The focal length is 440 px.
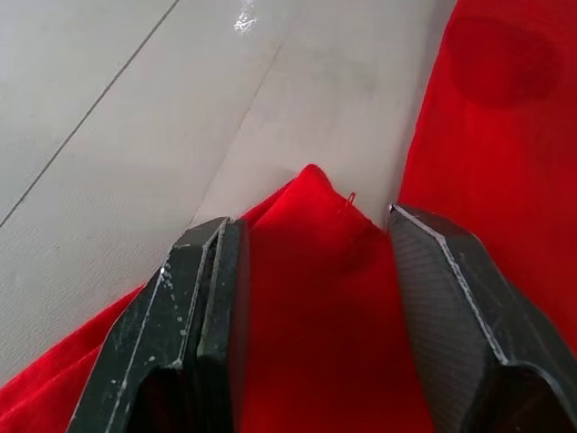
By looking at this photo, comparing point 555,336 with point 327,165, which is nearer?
point 555,336

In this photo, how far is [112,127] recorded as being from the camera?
118 millimetres

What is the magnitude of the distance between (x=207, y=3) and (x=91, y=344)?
0.117 m

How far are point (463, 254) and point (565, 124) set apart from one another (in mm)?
89

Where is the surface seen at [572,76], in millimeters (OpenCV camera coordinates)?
(93, -46, 143)

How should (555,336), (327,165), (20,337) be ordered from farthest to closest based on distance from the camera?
(327,165), (20,337), (555,336)

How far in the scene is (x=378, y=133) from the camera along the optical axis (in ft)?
0.432

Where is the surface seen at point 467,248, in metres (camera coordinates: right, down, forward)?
(0.029, 0.005, 0.073)

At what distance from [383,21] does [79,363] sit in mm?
145

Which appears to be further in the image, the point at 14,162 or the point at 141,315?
the point at 14,162

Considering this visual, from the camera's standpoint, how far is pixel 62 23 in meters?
0.132

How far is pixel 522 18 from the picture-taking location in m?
0.151

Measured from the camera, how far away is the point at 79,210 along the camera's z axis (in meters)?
0.105

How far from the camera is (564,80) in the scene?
0.468 ft

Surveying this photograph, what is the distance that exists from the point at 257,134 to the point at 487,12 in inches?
3.64

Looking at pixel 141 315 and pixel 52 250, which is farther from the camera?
pixel 52 250

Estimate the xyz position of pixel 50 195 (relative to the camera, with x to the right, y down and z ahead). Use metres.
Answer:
(-0.059, -0.005, 0.106)

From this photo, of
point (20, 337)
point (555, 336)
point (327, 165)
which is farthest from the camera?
point (327, 165)

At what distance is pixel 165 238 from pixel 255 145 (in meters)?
0.037

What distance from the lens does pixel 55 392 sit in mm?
76

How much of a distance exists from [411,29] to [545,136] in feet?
0.200

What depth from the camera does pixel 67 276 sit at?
97 mm

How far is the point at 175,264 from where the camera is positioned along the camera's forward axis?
7.1 cm
